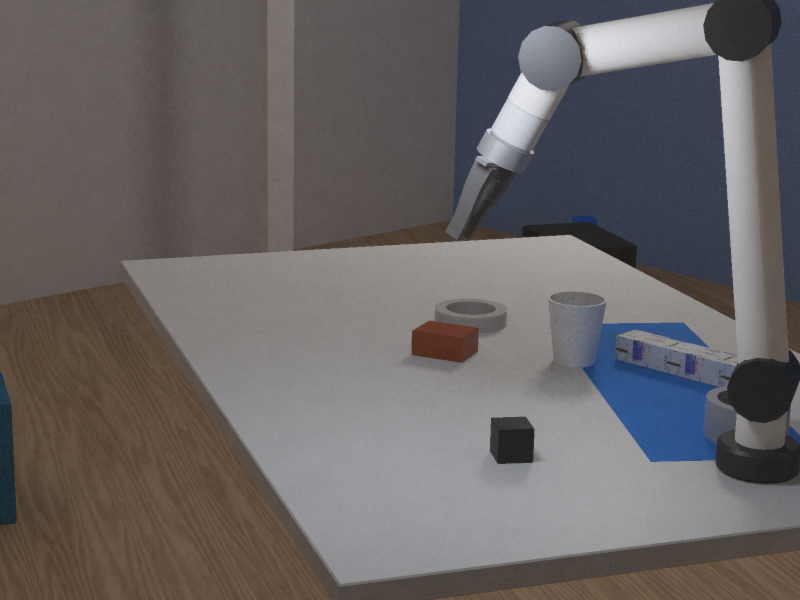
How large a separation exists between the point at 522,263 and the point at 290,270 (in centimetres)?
41.2

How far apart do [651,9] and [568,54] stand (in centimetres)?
409.3

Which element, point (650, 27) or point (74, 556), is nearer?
point (650, 27)

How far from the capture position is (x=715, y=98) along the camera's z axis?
5572 millimetres

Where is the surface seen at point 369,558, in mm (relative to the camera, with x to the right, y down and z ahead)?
(-30, 258, 1566)

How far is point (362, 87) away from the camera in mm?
6131

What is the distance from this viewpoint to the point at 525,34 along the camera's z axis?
242.98 inches

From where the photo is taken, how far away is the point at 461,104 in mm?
6491

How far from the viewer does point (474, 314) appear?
242.5cm

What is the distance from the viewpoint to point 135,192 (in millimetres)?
5494

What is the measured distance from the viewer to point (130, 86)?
5.388m

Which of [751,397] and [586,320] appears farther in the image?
[586,320]

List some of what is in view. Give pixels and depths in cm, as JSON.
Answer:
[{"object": "cube", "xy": [512, 440], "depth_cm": 181.8}]

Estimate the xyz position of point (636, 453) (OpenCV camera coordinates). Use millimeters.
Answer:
(282, 183, 1867)

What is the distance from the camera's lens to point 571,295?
7.303ft

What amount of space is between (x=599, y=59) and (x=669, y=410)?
50.3cm

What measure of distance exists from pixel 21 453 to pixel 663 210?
2.806 m

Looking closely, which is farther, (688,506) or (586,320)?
(586,320)
